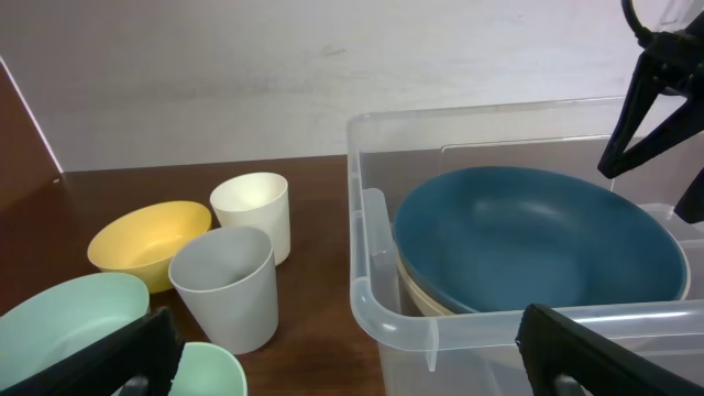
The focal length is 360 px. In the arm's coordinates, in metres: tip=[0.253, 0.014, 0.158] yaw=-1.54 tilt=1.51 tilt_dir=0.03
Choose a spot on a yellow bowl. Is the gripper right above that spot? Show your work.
Yellow bowl: at (133, 248)
Spot straight below the gripper: below the image
Offset right in the image ≈ -0.256 m
Offset up in the image ≈ 0.252 m
Image right, in the arm's axes = (cos(yaw), sin(yaw)) = (cos(-1.54), sin(-1.54)) = (0.031, -1.000)
Image up, in the arm's axes = (-sin(yaw), cos(yaw)) = (1.000, 0.031)
Move = offset right × image right + offset up × image up = -0.256 × (0.031, -1.000) + 0.252 × (1.000, 0.031) = (0.244, 0.264) m
New position = tip + move = (0.253, 0.014) + (0.244, 0.264) = (0.497, 0.278) m
Length of the move = √(0.244² + 0.264²) = 0.359 m
Lined up (within 0.02 m)? 0.359 ≥ 0.02, so no
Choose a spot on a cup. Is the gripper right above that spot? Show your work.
Cup: at (250, 198)
Spot straight below the gripper: below the image
Offset right in the image ≈ -0.115 m
Offset up in the image ≈ 0.263 m
Image right, in the arm's axes = (cos(yaw), sin(yaw)) = (cos(-1.54), sin(-1.54)) = (0.031, -1.000)
Image up, in the arm's axes = (-sin(yaw), cos(yaw)) = (1.000, 0.031)
Move = offset right × image right + offset up × image up = -0.115 × (0.031, -1.000) + 0.263 × (1.000, 0.031) = (0.259, 0.123) m
New position = tip + move = (0.253, 0.014) + (0.259, 0.123) = (0.512, 0.137) m
Length of the move = √(0.259² + 0.123²) = 0.287 m
Lined up (within 0.02 m)? 0.287 ≥ 0.02, so no
